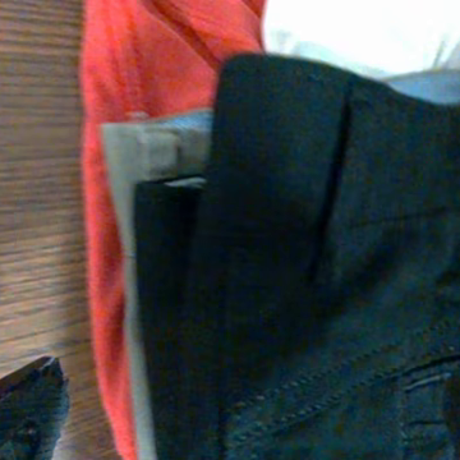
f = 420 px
The alignment correction needed for the grey garment at (155, 148) in the tool frame is 2.9 cm to the left and 4.3 cm up.
The remaining forward travel before the fingers are even with the grey garment at (155, 148) is 4.5 cm.
